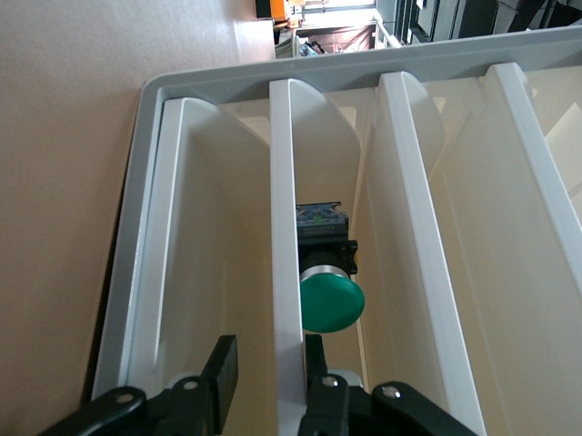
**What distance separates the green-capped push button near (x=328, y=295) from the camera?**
169 millimetres.

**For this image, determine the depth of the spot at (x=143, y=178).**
192 millimetres.

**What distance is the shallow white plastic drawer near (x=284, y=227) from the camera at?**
170 millimetres.

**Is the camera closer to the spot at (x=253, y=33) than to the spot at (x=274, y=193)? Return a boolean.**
False

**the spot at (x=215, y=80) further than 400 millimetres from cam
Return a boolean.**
False

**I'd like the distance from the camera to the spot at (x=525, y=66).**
218 millimetres.

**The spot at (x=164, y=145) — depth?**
205 millimetres.

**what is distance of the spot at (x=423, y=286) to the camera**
157 millimetres.

